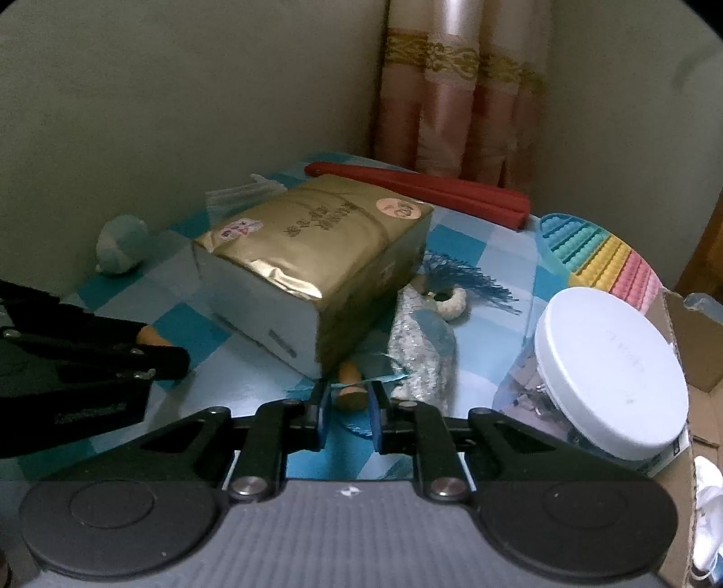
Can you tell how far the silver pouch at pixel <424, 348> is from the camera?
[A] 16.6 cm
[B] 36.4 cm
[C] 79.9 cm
A
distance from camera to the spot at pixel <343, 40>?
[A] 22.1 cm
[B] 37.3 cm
B
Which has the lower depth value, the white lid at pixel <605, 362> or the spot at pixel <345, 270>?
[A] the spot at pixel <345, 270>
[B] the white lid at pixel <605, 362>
B
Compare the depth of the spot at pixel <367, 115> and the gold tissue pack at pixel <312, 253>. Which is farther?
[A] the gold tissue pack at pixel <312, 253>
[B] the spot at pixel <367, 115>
B
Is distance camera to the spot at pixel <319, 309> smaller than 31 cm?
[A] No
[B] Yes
B
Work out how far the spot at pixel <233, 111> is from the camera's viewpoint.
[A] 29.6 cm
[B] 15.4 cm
A
